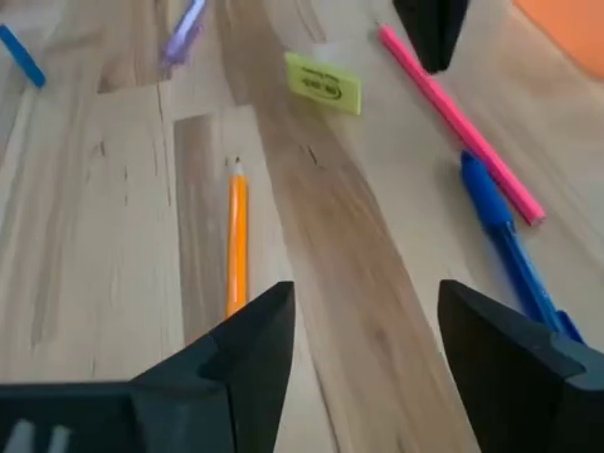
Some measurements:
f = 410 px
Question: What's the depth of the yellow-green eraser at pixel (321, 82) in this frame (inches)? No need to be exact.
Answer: The depth is 8in.

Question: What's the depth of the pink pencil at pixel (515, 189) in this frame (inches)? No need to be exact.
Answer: The depth is 7in.

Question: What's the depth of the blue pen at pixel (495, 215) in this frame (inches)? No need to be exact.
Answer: The depth is 7in.

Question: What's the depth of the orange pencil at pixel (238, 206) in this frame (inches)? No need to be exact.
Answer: The depth is 7in.

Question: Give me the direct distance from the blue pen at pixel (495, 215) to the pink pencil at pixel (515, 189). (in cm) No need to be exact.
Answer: My estimate is 2cm.

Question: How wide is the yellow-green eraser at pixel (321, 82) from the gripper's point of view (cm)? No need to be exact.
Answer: roughly 2cm

